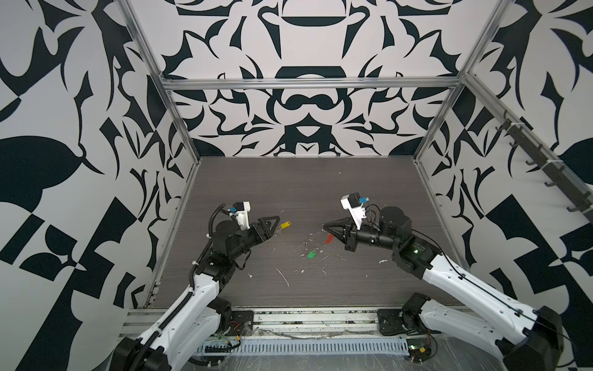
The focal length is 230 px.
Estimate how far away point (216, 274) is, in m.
0.582
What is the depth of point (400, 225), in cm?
53.2
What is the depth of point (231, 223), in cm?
63.3
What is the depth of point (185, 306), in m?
0.494
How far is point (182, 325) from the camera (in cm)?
47.4
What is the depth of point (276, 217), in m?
0.760
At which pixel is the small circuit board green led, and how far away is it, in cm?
(420, 350), 71.1 cm
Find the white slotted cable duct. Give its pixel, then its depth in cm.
(356, 347), 71.4 cm
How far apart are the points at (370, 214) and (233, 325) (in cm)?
55.6
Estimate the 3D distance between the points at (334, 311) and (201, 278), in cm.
46.1
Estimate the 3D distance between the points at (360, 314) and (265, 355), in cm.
32.3
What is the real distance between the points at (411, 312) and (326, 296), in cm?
26.5
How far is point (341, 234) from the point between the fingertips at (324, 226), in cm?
5.5
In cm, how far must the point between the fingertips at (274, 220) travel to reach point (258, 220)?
8.9
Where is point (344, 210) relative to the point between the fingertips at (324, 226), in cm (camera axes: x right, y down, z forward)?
4.8, -5.3, -6.2
